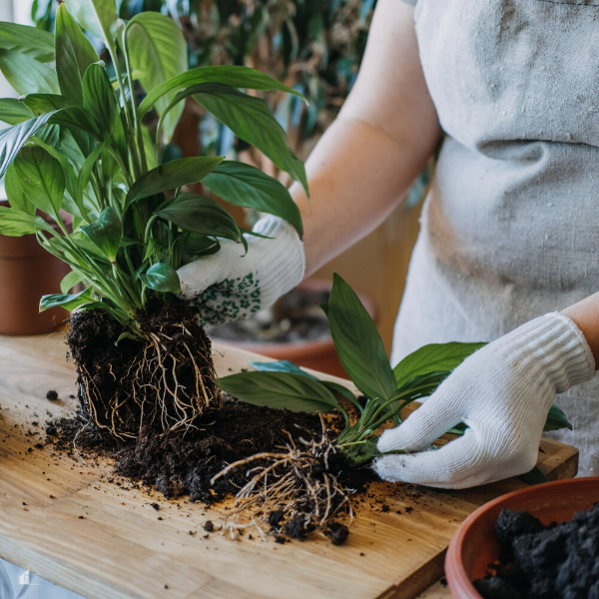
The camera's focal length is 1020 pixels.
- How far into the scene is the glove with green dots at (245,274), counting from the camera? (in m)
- 0.889 m.
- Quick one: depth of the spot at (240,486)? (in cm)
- 75.6 cm.
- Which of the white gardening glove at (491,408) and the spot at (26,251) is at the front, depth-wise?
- The white gardening glove at (491,408).
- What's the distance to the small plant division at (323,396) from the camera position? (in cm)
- 85.6 cm.
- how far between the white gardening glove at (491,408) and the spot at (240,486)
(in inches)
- 7.6 in.
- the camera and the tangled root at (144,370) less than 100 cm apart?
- Yes.
